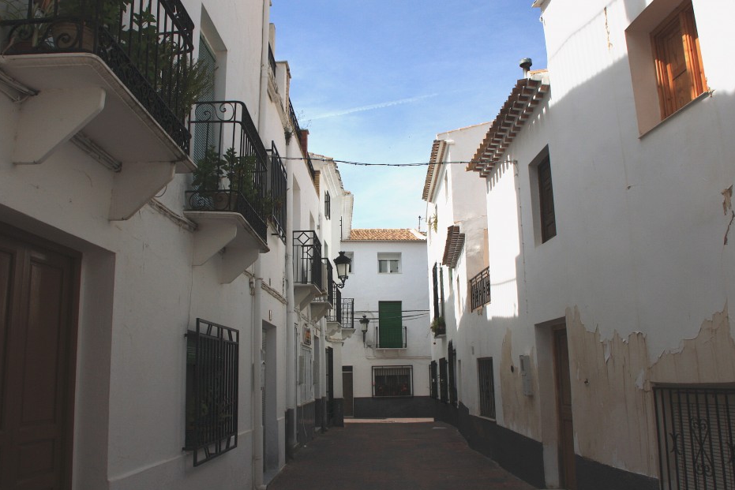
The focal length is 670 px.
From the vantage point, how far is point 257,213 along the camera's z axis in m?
7.53

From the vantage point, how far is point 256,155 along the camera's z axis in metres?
7.86

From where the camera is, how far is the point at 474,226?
16111 millimetres

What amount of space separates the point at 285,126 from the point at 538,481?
788 centimetres

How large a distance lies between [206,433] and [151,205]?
7.92 ft

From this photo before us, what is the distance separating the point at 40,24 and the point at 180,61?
1741mm

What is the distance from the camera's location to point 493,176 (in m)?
12.2

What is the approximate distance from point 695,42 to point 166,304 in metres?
5.16

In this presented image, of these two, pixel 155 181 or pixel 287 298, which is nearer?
pixel 155 181

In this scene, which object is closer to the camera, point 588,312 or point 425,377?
point 588,312

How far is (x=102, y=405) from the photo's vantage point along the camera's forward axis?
459cm

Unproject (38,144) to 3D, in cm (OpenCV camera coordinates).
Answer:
(-174, -53, 353)

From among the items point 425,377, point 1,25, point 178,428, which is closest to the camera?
point 1,25

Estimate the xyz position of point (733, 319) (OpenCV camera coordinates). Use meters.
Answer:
(2.70, 0.55, 4.95)

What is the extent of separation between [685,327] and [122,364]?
4506mm

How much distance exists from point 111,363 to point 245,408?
13.4ft

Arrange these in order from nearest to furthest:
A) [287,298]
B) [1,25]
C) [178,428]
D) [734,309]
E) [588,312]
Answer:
[1,25], [734,309], [178,428], [588,312], [287,298]

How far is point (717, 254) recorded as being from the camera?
514 cm

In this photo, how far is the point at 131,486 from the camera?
4.87 metres

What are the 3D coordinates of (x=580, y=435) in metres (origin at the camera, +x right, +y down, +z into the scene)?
(2.51, 2.25, 7.91)

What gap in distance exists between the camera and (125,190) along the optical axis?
4696 mm

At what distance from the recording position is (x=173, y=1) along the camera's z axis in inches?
200

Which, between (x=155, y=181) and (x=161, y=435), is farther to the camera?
(x=161, y=435)
